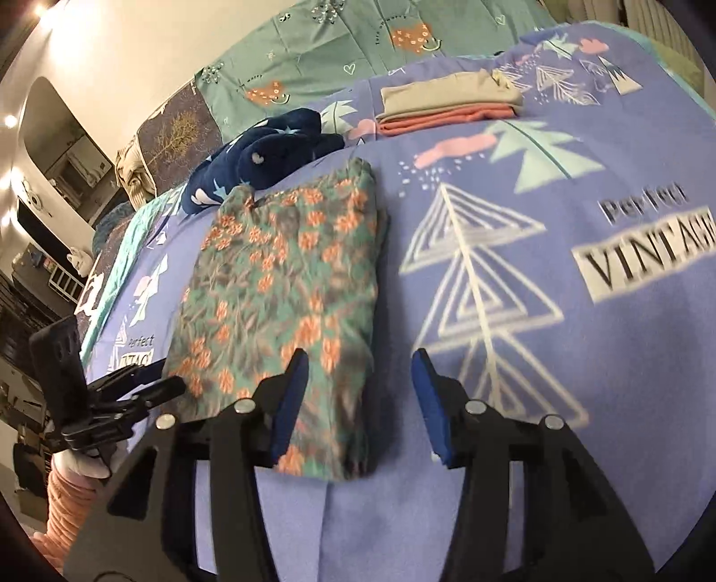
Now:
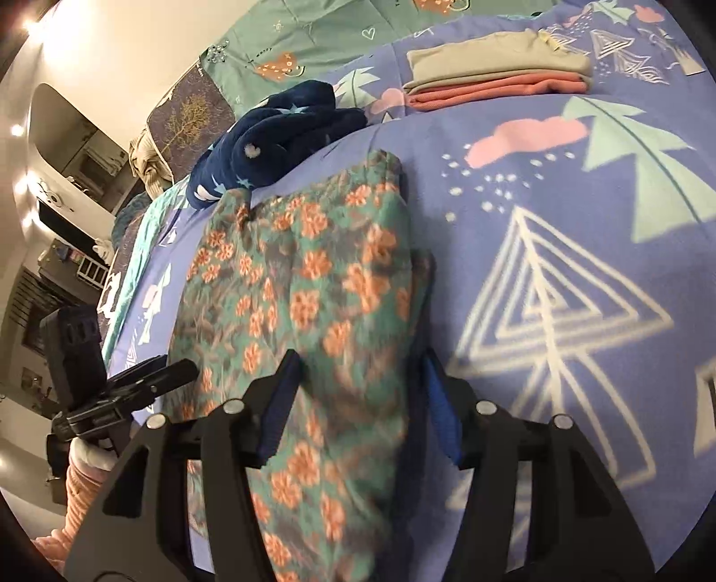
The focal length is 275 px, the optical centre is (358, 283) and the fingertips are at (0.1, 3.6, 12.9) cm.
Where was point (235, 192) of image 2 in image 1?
[243, 188]
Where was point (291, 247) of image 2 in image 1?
[297, 213]
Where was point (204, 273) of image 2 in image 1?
[217, 244]
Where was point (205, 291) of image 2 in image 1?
[219, 254]
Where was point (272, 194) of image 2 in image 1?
[272, 191]
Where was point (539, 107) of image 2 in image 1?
[469, 129]
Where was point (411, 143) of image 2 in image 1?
[379, 155]
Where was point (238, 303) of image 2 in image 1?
[250, 257]
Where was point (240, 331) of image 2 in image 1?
[254, 271]
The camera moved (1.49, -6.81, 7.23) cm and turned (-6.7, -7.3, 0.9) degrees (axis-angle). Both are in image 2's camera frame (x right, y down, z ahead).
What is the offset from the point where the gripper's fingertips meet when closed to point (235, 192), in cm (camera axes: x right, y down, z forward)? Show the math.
Match in image 1: (243, 188)
Lens distortion: noticeable, but triangulation still works here
With the camera's turn undone = (243, 188) rotated by (6.7, 7.3, -0.9) degrees = (276, 157)
Shift in x = 276 − 235 = 41 px
Pixels from centre = 276 − 358 = -82 px
Depth = (focal length × move right − pixels from centre × move ahead) ÷ shift = (275 × 1.49 − (-82) × 7.23) ÷ 41 = (409.75 − (-592.86)) ÷ 41 = 1002.61 ÷ 41 = 24.5 cm
Right of the camera ≈ -12.4 cm
Down from the camera ≈ -9.1 cm
From the fingertips = (right, down, depth) − fingertips = (-12.4, -9.1, 24.5) − (0.1, 3.6, 12.9) = (-12.5, -12.7, 11.6) cm
Would closing now pinch that exact spot? no
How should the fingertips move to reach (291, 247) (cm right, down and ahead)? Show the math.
Match in image 1: (297, 213)
Lens distortion: small
With the camera's turn undone = (297, 213) rotated by (6.7, 7.3, -0.9) degrees = (330, 180)
Shift in y = 180 − 247 = -67 px
Pixels from centre = 180 − 283 = -103 px
Depth = (focal length × move down − pixels from centre × move ahead) ÷ shift = (275 × (-6.81) − (-103) × 7.23) ÷ (-67) = (-1872.75 − (-744.69)) ÷ (-67) = -1128.06 ÷ (-67) = 16.8 cm
Right of the camera = (x − centre x) × depth ÷ focal length = (291 − 358) × 16.8 ÷ 275 = -4.1 cm
Down from the camera = (y − centre y) × depth ÷ focal length = (247 − 283) × 16.8 ÷ 275 = -2.2 cm
From the fingertips = (right, down, depth) − fingertips = (-4.1, -2.2, 16.8) − (0.1, 3.6, 12.9) = (-4.2, -5.8, 3.9) cm
Would closing now pinch that exact spot? no
